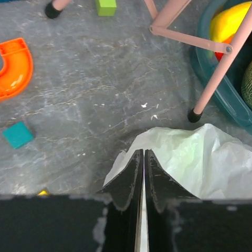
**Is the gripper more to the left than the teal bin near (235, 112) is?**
Yes

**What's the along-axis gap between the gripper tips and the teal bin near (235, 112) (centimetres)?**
14.6

